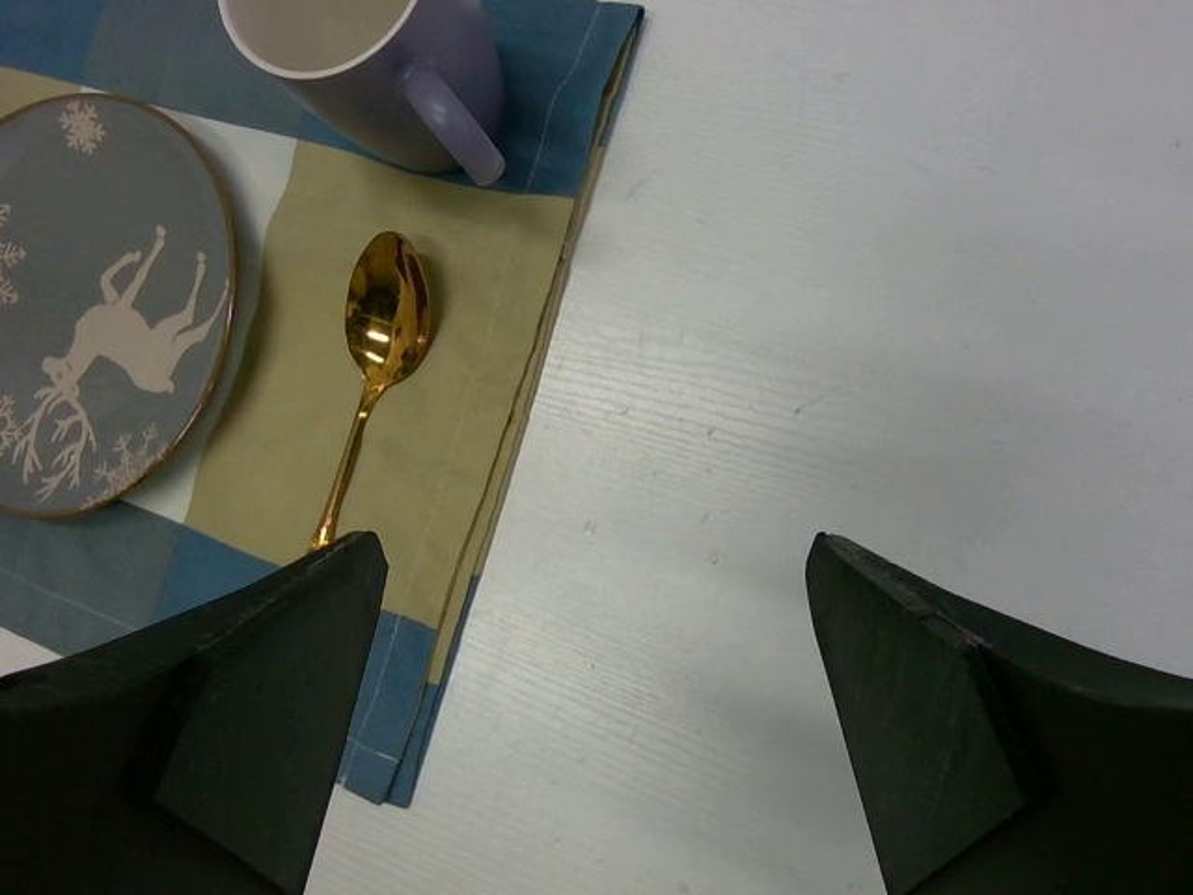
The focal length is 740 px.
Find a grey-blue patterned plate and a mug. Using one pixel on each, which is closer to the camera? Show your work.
Grey-blue patterned plate: at (118, 256), depth ≈ 36.6 cm
Mug: at (399, 73), depth ≈ 24.5 cm
Compare the depths: 24.5 < 36.6
Answer: mug
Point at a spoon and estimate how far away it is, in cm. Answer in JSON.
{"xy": [386, 316], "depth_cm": 31.1}
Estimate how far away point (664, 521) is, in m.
0.300
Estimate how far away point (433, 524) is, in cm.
32.0
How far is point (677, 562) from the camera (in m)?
0.298
